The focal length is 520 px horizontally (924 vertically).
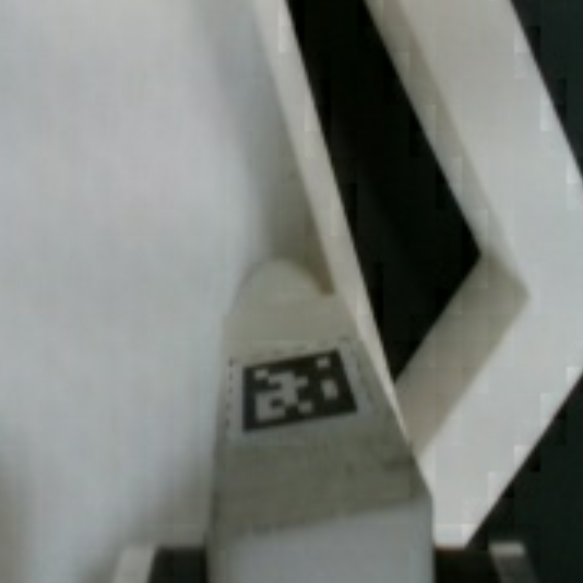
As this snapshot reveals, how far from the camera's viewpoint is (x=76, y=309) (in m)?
0.152

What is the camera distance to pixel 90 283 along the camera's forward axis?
0.496 ft

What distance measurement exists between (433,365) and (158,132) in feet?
0.292

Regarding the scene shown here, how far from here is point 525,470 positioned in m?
0.175

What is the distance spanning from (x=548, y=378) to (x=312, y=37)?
83 mm

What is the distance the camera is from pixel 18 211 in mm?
146

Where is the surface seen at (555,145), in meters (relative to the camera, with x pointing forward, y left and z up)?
(0.131, -0.066, 0.020)

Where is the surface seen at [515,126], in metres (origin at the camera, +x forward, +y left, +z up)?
(0.130, -0.055, 0.023)

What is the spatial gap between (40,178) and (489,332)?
5.02 inches

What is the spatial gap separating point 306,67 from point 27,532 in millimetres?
117

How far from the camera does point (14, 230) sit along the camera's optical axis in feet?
0.483

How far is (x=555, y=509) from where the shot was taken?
178 mm

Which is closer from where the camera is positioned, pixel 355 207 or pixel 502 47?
pixel 502 47

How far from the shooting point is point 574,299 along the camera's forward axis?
0.138m

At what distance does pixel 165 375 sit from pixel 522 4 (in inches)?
4.83

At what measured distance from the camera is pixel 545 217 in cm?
13.4

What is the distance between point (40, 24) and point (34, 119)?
0.015m

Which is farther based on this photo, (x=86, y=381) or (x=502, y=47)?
(x=86, y=381)

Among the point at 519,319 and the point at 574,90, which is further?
the point at 574,90

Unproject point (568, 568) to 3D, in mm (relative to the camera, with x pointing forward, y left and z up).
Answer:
(182, -97, -54)

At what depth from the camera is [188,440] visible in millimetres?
160
